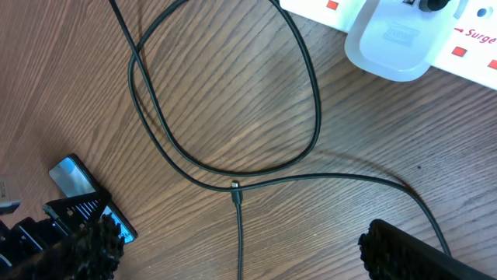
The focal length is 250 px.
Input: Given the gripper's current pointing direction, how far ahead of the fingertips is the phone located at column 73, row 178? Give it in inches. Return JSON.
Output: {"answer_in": 9}
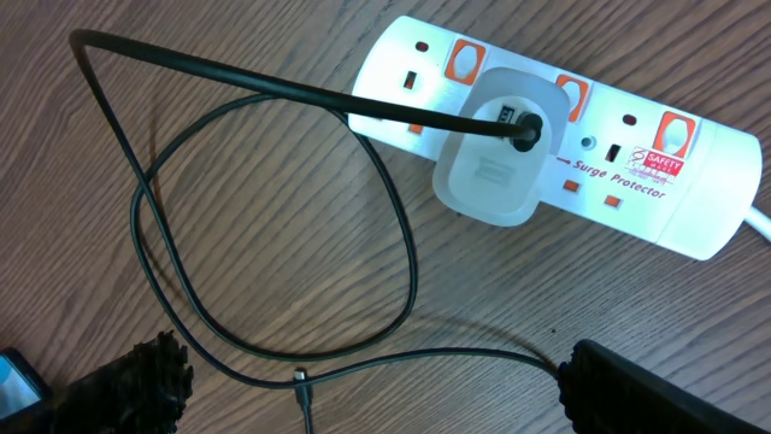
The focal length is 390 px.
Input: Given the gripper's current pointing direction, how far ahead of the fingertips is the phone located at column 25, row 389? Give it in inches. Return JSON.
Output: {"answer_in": 6}
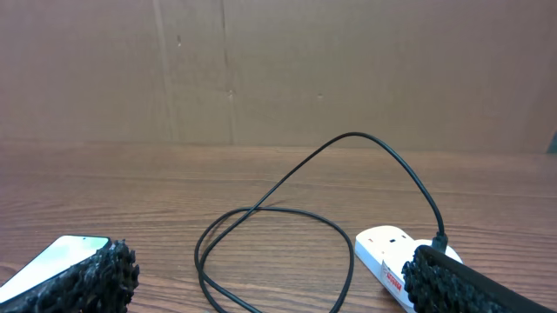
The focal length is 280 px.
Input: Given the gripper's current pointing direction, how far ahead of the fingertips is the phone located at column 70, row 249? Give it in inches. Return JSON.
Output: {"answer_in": 8}
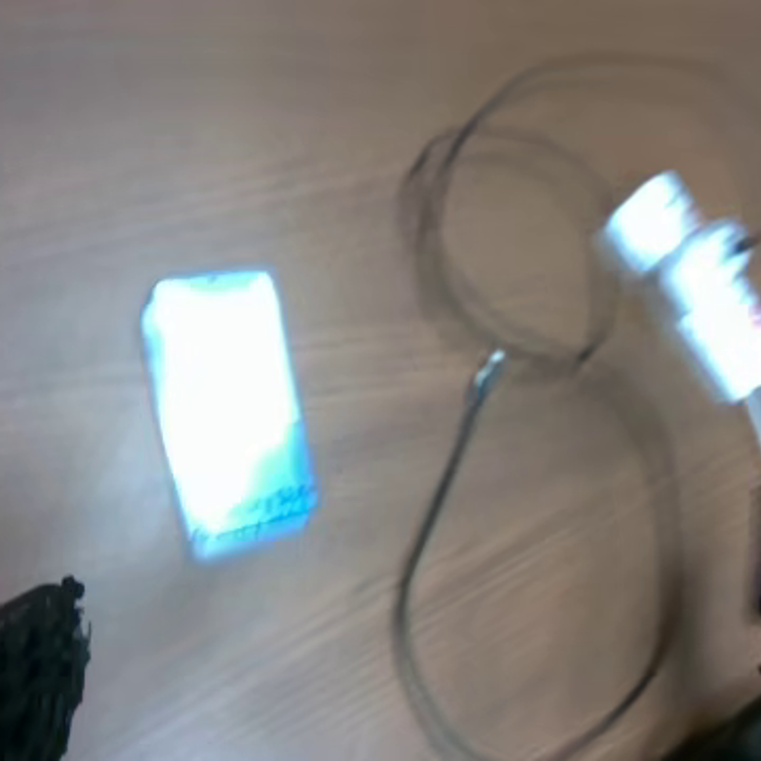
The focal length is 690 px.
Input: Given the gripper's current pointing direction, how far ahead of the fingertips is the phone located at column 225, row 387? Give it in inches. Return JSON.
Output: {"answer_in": 12}
